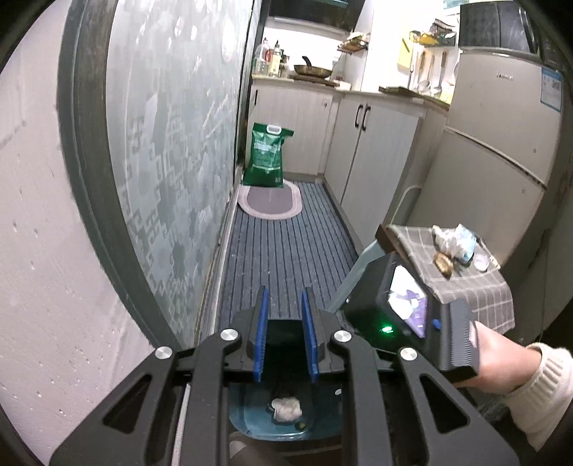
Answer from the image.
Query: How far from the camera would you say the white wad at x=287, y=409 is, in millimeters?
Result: 435
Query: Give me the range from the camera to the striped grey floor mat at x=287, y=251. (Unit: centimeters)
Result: 96.9
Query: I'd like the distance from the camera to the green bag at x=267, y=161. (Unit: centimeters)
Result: 135.2
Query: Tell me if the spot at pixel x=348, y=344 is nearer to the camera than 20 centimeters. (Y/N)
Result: Y
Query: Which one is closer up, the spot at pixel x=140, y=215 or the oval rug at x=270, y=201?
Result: spot at pixel x=140, y=215
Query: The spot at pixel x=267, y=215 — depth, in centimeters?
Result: 116.8
